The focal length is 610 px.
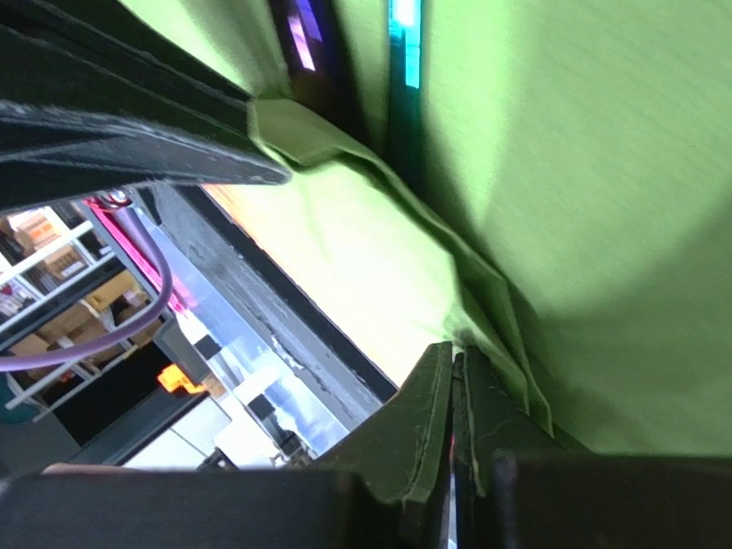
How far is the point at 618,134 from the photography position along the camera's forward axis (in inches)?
2.66

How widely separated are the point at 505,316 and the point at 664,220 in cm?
4.8

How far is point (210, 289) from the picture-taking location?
466 millimetres

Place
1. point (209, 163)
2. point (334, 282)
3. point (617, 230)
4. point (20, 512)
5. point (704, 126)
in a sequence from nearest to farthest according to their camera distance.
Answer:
1. point (20, 512)
2. point (704, 126)
3. point (617, 230)
4. point (209, 163)
5. point (334, 282)

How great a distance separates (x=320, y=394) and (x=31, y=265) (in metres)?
4.44

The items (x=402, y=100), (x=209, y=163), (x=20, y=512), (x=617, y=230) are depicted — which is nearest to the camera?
(x=20, y=512)

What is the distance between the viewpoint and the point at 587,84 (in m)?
0.07

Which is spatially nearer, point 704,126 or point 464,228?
point 704,126

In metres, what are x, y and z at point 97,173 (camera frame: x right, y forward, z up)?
(-0.057, 0.142, 0.022)

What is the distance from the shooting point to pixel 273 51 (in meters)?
0.13

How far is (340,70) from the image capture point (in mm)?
108

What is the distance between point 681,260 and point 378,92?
56 millimetres

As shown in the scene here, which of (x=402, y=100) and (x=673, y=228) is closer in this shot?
(x=673, y=228)

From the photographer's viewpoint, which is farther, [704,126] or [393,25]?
[393,25]

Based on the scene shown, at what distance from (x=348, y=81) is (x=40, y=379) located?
5.45m

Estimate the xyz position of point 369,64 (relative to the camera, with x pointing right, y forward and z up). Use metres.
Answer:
(0.001, 0.099, 0.034)

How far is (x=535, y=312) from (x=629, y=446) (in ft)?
0.11

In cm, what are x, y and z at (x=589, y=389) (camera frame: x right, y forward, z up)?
(4.4, 11.4, -2.2)

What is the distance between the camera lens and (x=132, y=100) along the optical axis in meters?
0.11

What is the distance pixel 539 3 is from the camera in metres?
0.07

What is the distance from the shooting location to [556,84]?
7.1 cm

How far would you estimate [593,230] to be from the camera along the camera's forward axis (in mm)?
82

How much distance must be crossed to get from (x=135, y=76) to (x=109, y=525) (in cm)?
9.4
